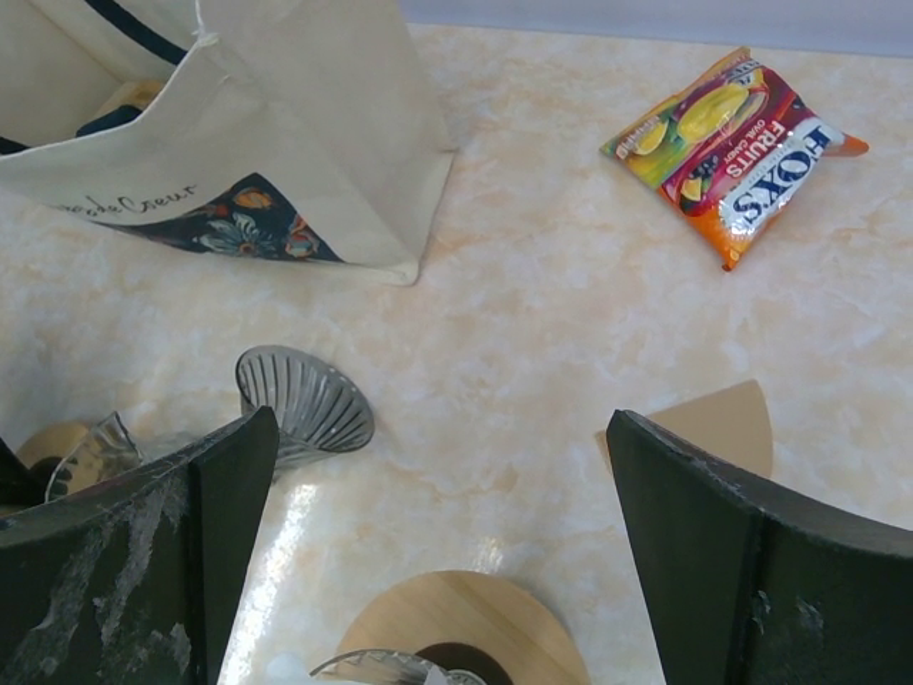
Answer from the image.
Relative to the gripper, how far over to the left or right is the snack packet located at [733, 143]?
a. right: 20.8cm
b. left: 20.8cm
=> a
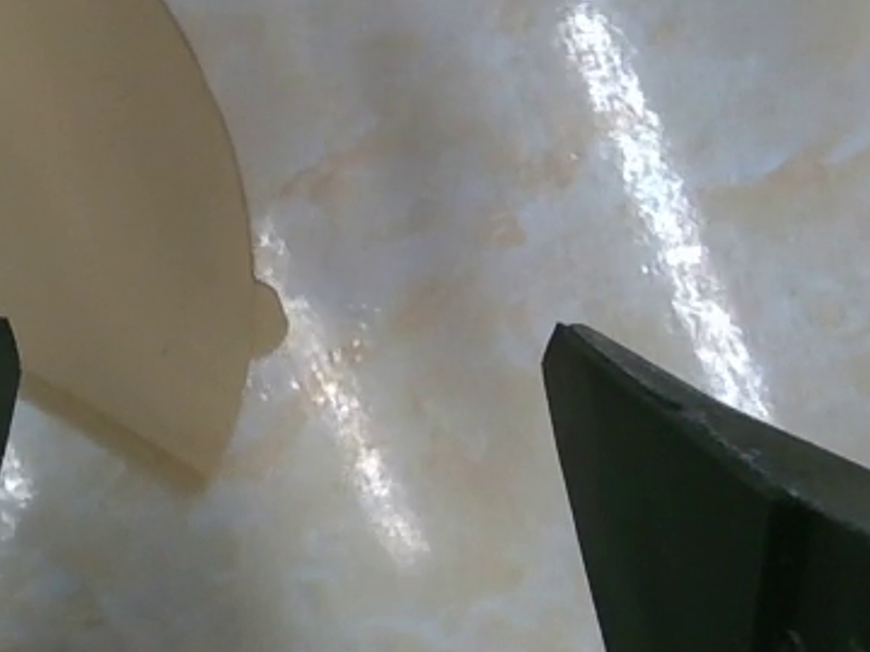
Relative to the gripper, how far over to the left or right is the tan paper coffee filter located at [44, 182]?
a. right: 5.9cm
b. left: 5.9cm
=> b
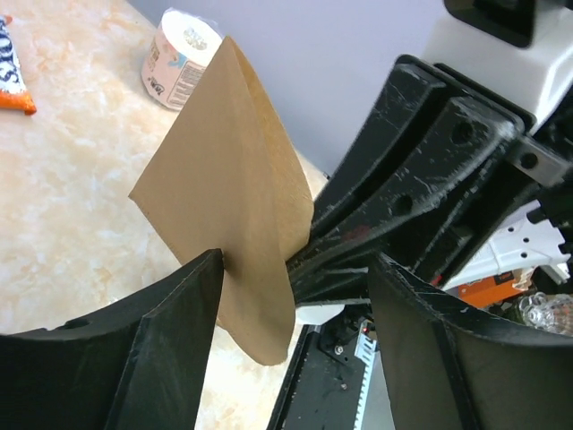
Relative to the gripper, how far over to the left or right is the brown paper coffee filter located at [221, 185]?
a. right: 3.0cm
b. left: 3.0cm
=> b
